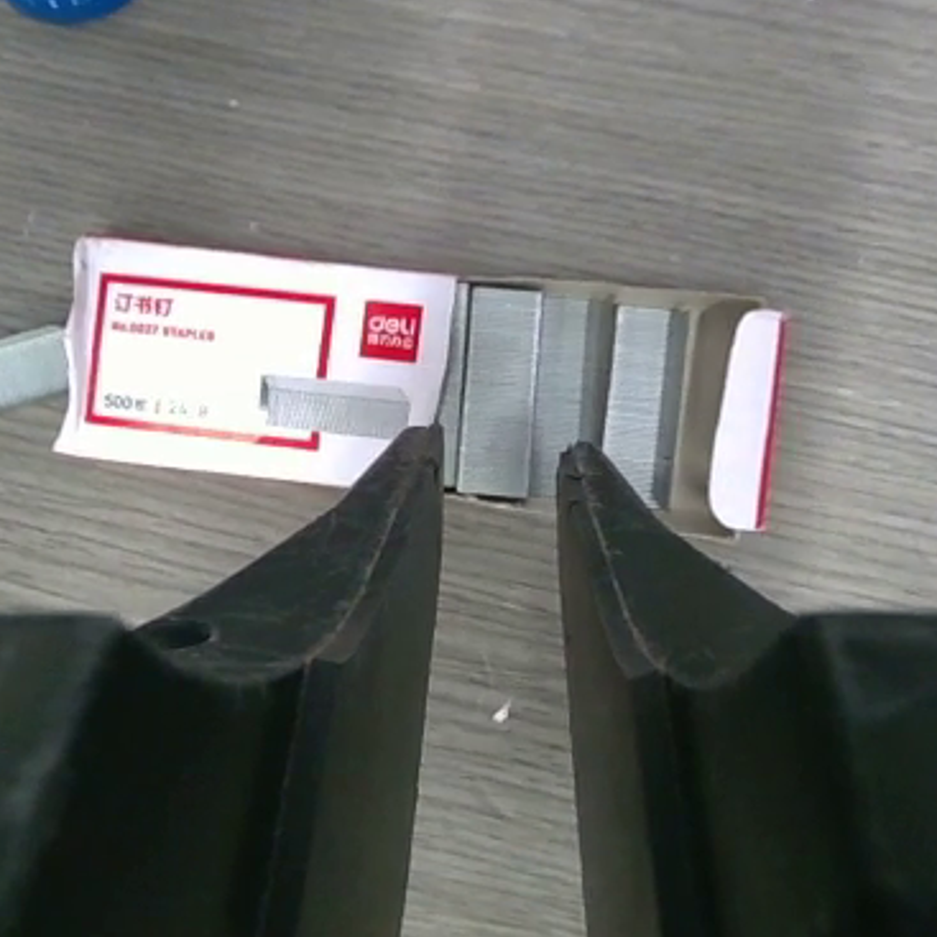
How far does the TCP still need to travel forward to reach the level of the small red-and-white cardboard box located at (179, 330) (centimeters)? Number only.

3.1

left or right of the jaws: the small red-and-white cardboard box

left

